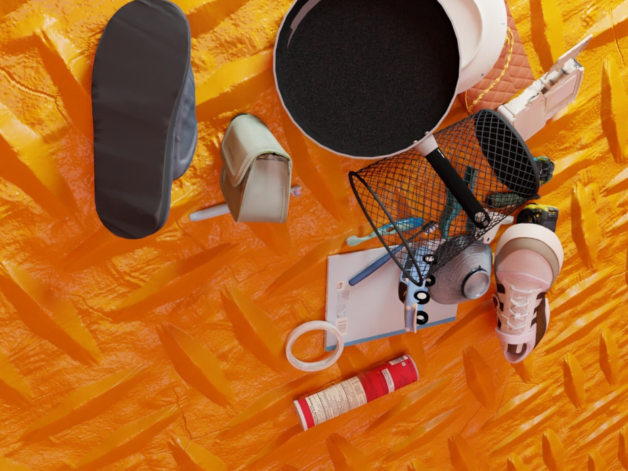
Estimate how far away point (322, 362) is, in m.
0.992
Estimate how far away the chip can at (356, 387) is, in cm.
107.0
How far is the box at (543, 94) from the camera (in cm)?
89.5
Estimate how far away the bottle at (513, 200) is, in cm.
104.1
